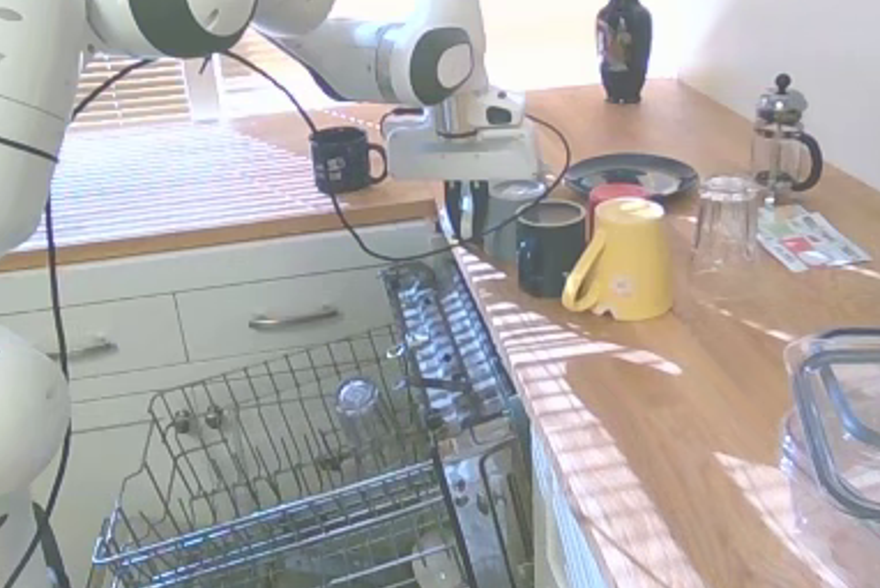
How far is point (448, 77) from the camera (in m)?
1.008
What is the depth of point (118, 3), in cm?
62.8
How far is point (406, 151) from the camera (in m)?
1.162
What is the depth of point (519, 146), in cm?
112.1
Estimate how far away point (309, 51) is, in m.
0.992
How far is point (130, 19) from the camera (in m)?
0.631
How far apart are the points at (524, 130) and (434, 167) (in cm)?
13.2
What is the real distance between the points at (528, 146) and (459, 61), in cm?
15.3
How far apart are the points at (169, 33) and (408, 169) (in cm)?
56.2
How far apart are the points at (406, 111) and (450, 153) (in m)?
0.077
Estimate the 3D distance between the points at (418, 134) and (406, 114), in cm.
3.1
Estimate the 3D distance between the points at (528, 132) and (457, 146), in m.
0.096
